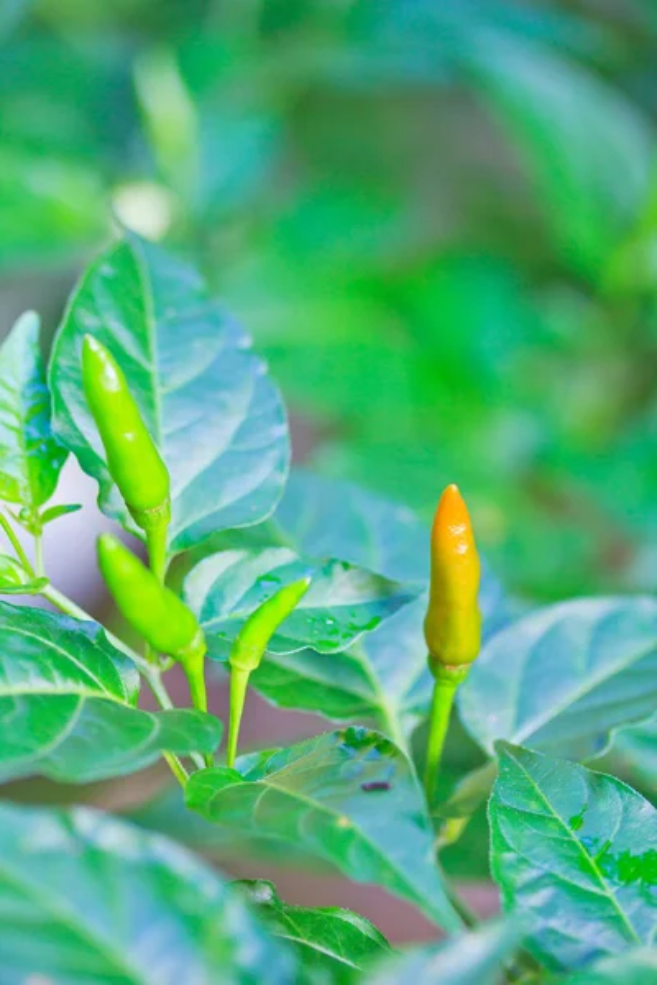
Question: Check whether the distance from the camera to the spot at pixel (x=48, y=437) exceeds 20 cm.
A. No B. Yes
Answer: B. Yes

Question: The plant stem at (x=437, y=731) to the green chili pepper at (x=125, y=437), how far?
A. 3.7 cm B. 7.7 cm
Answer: B. 7.7 cm

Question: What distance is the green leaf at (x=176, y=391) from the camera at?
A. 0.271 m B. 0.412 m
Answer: A. 0.271 m

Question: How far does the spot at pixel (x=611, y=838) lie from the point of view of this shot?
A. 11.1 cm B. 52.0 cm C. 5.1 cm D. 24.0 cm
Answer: D. 24.0 cm

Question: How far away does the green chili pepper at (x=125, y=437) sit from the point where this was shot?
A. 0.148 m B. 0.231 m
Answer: B. 0.231 m

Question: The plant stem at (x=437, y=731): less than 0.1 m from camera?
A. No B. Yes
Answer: A. No

